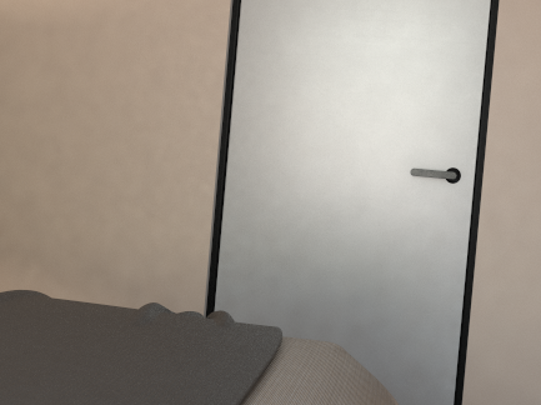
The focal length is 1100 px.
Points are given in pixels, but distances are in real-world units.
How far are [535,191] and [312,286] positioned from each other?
2.97 feet

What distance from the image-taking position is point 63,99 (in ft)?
14.0

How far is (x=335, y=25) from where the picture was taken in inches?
163

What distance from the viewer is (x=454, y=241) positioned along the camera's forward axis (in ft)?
13.5

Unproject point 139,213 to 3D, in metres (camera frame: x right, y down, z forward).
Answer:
(-0.50, 0.04, 4.23)

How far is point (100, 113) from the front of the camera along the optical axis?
4.24 metres

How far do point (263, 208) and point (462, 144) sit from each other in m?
0.79

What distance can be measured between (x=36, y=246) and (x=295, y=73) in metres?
1.21

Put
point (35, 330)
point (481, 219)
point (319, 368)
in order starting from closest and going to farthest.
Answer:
point (35, 330) < point (319, 368) < point (481, 219)

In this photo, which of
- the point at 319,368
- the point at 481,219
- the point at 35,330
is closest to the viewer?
the point at 35,330

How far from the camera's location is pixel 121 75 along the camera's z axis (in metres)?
4.22

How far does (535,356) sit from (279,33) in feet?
5.05

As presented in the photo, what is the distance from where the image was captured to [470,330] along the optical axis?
159 inches

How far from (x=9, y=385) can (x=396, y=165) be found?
272cm

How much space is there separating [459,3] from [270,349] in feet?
7.55

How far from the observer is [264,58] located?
4191mm

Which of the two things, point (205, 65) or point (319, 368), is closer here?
point (319, 368)

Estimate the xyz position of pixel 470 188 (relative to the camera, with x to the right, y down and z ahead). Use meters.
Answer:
(0.75, -0.05, 4.08)

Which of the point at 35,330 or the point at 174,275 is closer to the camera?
the point at 35,330

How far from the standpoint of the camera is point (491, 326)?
4034mm

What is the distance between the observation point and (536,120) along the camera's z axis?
3.98 m

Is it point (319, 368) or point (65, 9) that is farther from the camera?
point (65, 9)

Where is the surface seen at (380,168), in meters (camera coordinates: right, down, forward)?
(0.42, -0.13, 4.13)
